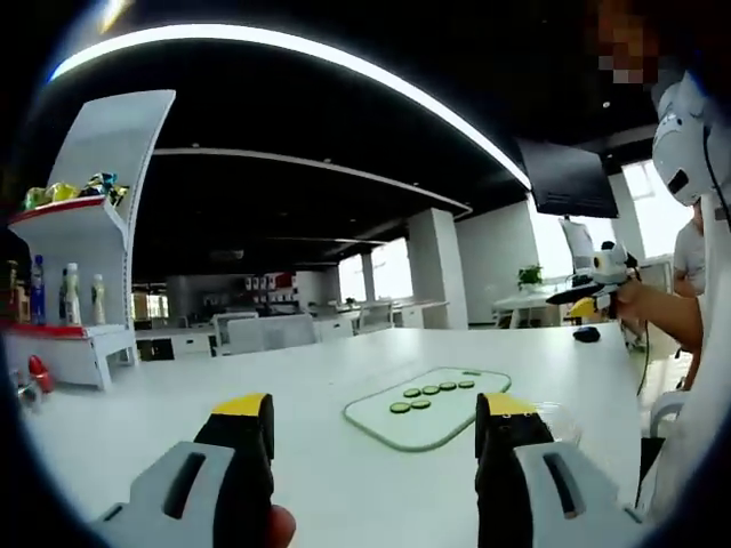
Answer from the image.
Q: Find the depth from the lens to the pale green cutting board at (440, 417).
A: Looks like 30.2 cm.
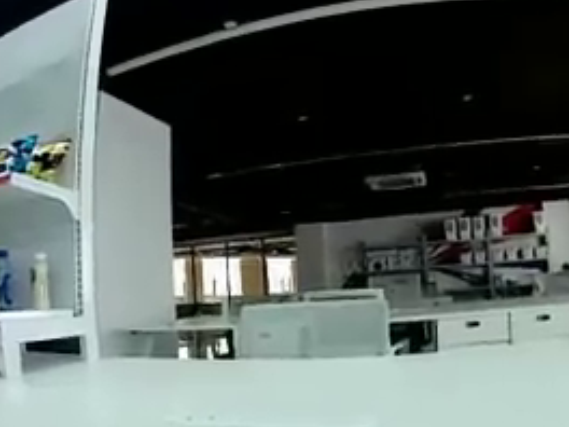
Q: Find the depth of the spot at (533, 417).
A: Looks like 47.5 cm.
